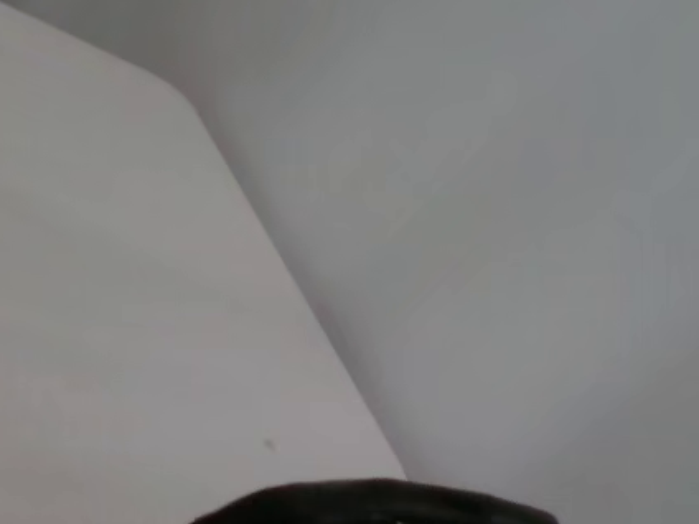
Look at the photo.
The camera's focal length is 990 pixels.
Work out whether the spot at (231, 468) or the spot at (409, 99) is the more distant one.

the spot at (409, 99)

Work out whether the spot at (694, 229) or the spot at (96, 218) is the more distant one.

the spot at (96, 218)

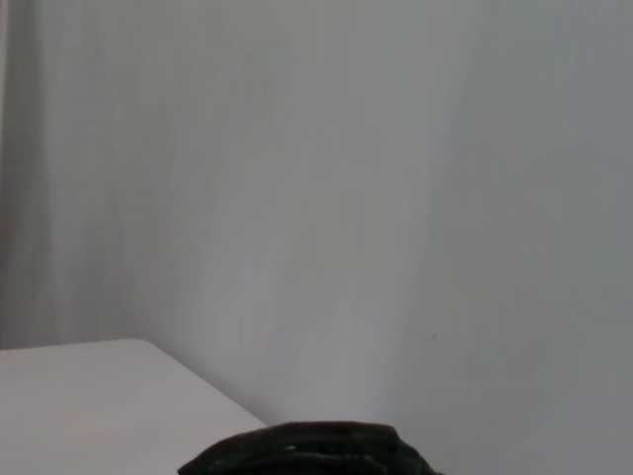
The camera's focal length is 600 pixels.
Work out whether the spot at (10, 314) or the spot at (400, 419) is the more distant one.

the spot at (10, 314)

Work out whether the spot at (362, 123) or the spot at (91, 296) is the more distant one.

the spot at (91, 296)

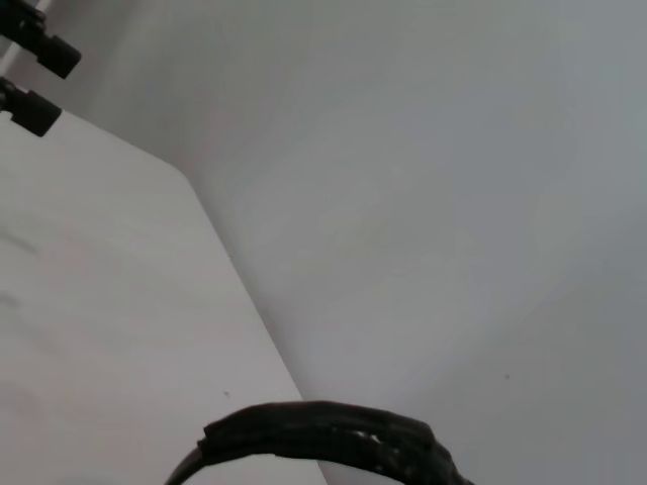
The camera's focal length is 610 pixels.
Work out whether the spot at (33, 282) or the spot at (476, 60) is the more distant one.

the spot at (476, 60)

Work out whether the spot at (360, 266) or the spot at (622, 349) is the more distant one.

the spot at (360, 266)

